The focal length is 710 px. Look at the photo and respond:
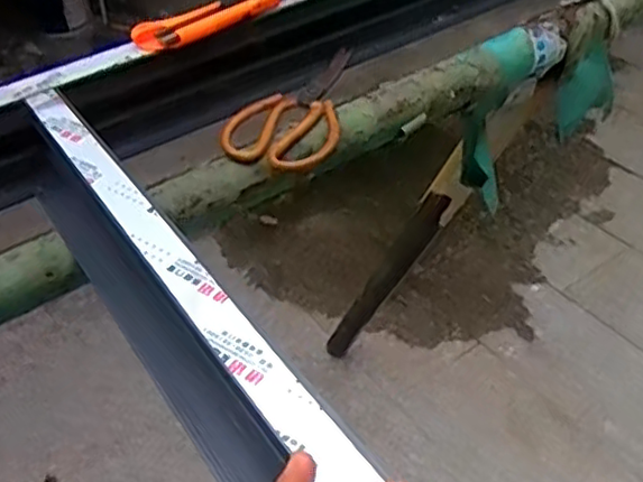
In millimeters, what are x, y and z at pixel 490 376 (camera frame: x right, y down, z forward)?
(409, 327, 1716)

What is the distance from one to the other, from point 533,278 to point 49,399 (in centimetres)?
128.7

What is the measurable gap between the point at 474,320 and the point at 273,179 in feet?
4.354

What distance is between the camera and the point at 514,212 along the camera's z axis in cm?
213.9

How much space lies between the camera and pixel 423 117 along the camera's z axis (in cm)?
68.5

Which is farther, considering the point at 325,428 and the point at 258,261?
the point at 258,261

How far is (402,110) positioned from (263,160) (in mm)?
151

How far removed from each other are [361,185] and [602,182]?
0.763m

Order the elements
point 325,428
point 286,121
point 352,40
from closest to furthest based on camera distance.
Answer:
1. point 325,428
2. point 286,121
3. point 352,40

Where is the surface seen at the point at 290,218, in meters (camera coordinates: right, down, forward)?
(-0.092, -0.068, 2.080)

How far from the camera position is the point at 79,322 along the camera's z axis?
1867 mm

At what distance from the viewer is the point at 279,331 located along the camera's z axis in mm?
1831

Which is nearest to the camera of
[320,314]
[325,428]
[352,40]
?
[325,428]

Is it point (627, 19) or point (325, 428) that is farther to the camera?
point (627, 19)

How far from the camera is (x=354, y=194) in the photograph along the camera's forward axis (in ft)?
6.882

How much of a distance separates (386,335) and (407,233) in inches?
23.78

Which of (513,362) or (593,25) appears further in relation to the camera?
(513,362)

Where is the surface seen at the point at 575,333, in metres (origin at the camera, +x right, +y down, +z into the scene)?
(0.634, 0.231, 1.773)

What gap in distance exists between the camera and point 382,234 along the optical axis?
2.120 m

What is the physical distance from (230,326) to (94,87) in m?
0.315

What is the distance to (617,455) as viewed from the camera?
1.531m

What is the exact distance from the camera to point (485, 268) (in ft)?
6.450

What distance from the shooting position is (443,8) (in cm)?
79.9
